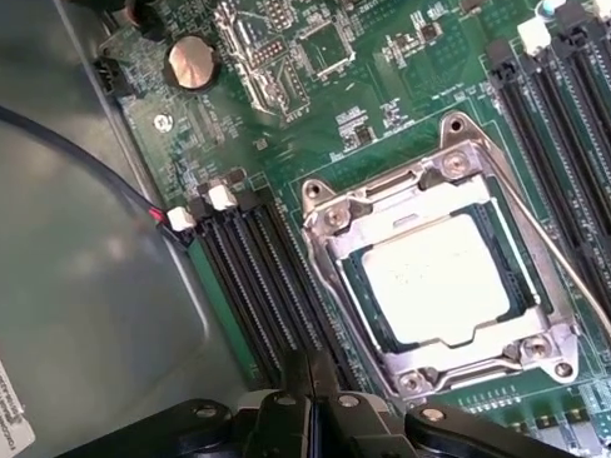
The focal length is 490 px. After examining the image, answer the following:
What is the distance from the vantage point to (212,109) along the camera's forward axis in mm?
197

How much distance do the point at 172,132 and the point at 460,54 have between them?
115 mm

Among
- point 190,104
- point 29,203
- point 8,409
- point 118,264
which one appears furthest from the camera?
point 190,104

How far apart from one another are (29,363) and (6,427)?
1.8 cm

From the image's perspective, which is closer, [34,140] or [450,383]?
[34,140]

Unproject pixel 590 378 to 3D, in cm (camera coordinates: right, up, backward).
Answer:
(9.9, -5.2, -17.9)

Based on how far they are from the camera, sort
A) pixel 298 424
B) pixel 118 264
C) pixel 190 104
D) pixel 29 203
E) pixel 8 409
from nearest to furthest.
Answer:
pixel 298 424
pixel 8 409
pixel 29 203
pixel 118 264
pixel 190 104

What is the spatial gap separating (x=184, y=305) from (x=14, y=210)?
8.0 cm

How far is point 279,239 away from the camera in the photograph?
196 millimetres

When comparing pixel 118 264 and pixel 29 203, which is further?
pixel 118 264

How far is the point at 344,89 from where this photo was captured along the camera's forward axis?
18.2 centimetres

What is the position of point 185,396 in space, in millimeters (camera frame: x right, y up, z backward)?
(-45, -63, -182)

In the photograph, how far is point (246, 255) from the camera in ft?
0.66

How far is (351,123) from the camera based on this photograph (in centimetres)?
18.4

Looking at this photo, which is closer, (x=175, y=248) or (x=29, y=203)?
(x=29, y=203)

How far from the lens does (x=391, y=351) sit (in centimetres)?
19.0

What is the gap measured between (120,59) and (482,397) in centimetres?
19.9

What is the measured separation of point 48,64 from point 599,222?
0.665ft

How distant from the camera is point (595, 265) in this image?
169mm

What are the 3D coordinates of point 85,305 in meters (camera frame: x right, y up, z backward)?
(-0.071, -0.025, -0.154)

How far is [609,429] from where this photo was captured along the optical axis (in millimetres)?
181

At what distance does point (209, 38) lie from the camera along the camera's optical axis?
0.19 metres

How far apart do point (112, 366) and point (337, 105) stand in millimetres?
120
